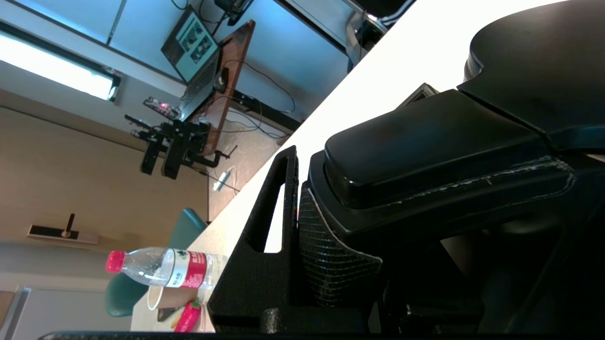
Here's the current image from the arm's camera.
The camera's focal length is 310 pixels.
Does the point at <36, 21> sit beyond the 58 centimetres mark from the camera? yes
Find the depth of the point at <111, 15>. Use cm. Depth: 132.8 centimetres.
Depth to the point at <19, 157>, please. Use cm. I'd say 215.7 centimetres.
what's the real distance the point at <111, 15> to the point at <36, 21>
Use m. About 0.331 metres.
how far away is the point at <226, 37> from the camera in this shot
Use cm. Around 125.6 centimetres.
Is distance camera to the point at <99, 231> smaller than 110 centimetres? no
